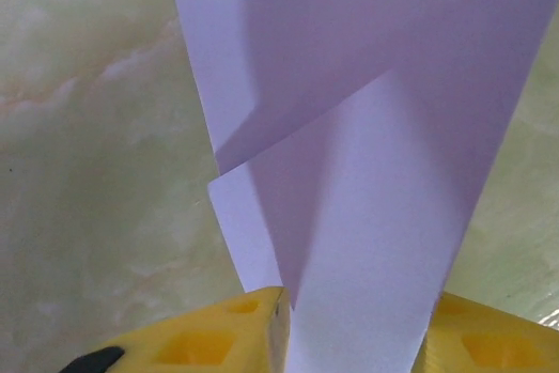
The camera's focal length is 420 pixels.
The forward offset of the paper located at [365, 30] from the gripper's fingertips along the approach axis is 4.7cm.
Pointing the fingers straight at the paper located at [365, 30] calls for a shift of 0.4cm to the right and 4.5cm up.
